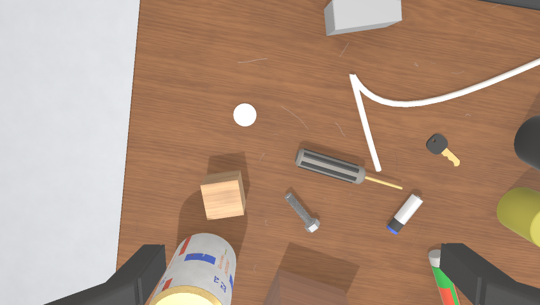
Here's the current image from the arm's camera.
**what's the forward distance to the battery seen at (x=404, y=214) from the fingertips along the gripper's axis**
About 0.24 metres.

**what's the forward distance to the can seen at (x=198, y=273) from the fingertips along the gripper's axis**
About 0.16 metres.

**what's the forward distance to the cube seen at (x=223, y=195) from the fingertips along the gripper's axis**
About 0.21 metres.

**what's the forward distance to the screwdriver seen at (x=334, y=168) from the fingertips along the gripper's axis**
About 0.23 metres.

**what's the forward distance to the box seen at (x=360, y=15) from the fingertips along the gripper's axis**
About 0.20 metres.

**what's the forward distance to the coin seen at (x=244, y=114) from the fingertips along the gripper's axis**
About 0.24 metres.

